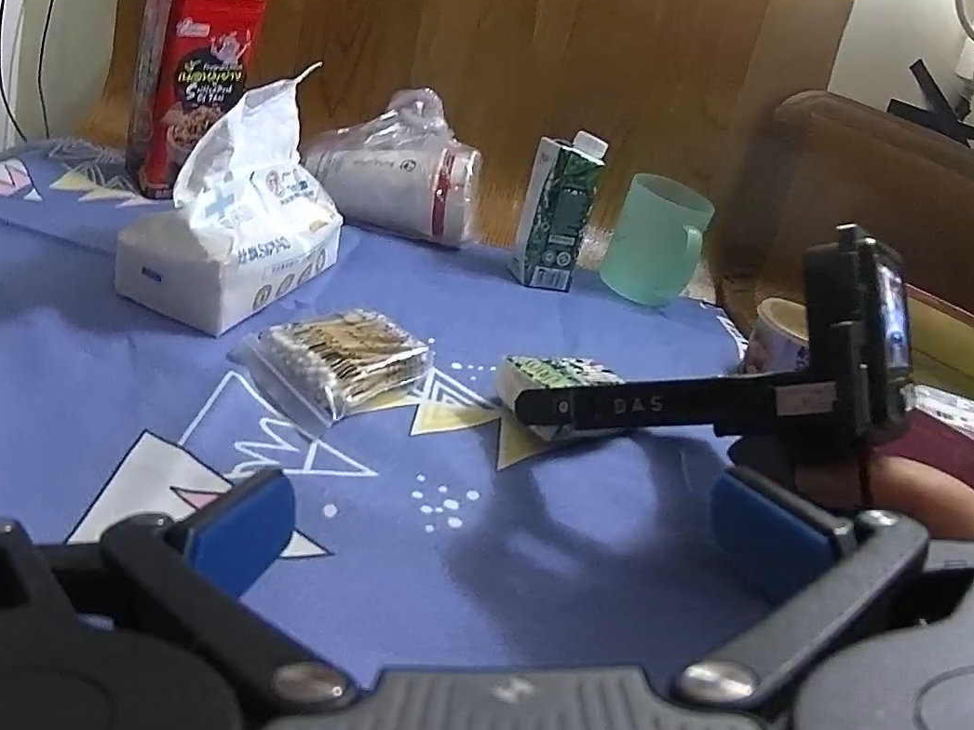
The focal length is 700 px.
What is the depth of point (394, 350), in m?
0.365
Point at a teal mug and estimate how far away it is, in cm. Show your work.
Location: (654, 251)
Edges: (616, 227), (699, 257)
Apparent size = √((699 − 616)² + (257 − 227)²) = 88 px
Actual size ≈ 7.7 cm
Depth = focal length × actual size ÷ apparent size = 700 × 7.7 ÷ 88 = 61.2 cm
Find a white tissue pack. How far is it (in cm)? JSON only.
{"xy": [250, 226], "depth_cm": 38.7}
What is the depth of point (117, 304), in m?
0.367
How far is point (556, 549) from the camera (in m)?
0.291
